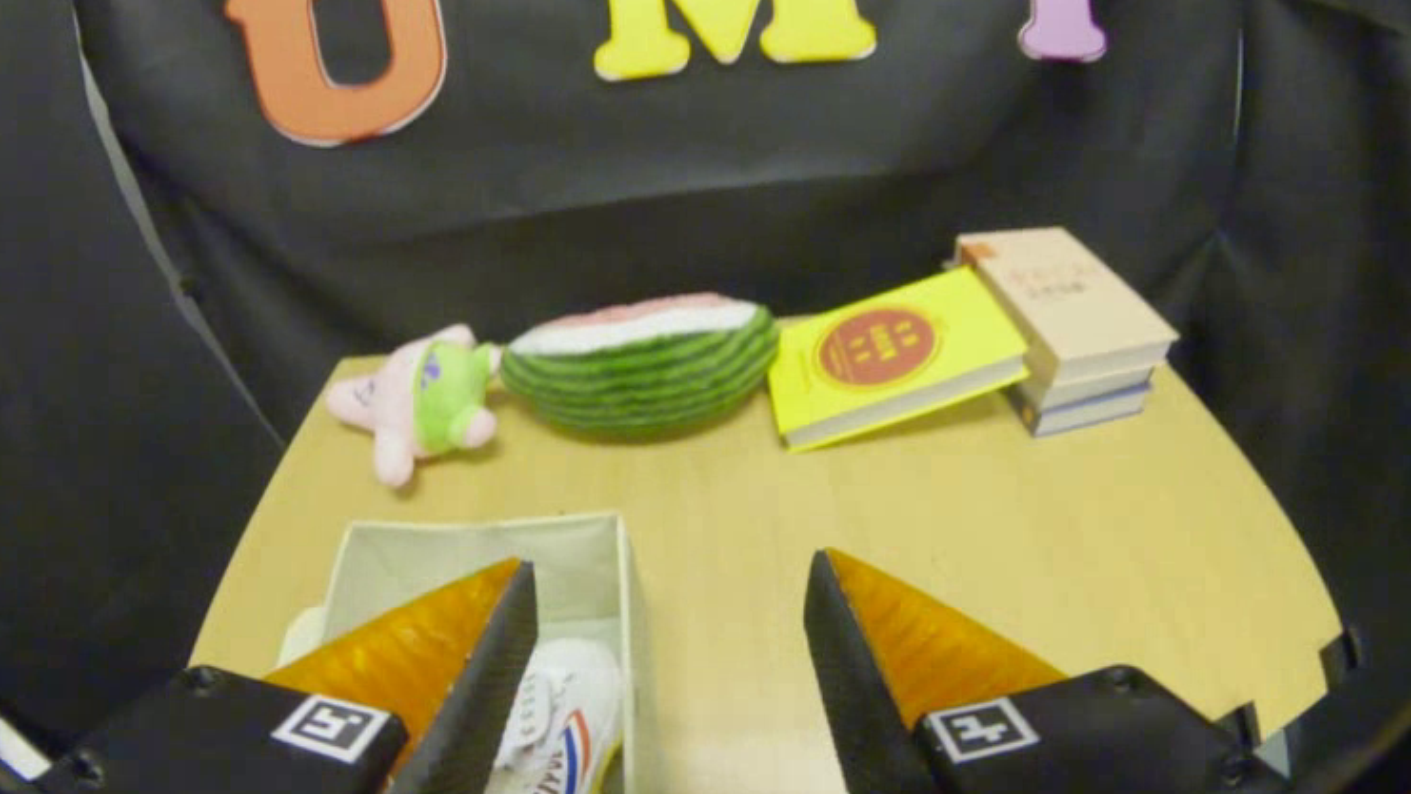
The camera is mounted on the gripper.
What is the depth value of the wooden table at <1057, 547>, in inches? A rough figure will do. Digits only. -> 18
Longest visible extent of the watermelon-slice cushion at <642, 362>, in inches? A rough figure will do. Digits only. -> 11
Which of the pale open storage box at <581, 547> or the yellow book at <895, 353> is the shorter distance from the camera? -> pale open storage box
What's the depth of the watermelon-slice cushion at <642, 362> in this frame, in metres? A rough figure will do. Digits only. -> 0.58
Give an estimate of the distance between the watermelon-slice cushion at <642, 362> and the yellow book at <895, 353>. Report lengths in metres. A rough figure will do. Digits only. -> 0.27
